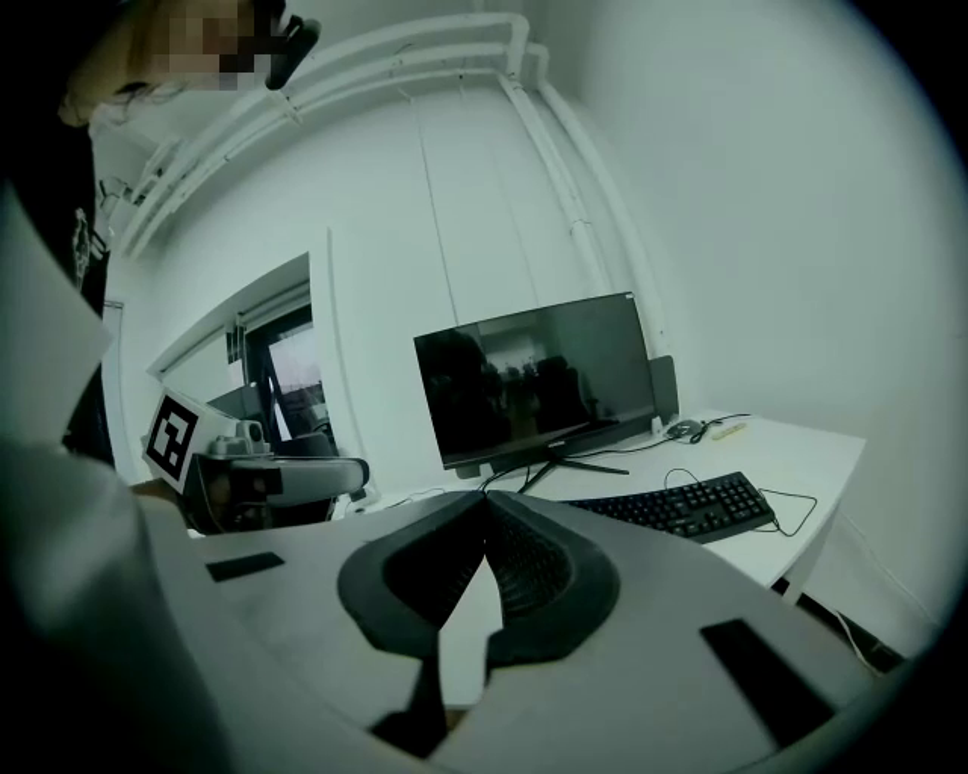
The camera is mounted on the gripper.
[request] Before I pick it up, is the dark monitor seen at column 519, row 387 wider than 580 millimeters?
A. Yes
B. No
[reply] B.
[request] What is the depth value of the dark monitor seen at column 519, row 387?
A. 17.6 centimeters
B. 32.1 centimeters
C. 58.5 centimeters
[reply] C.
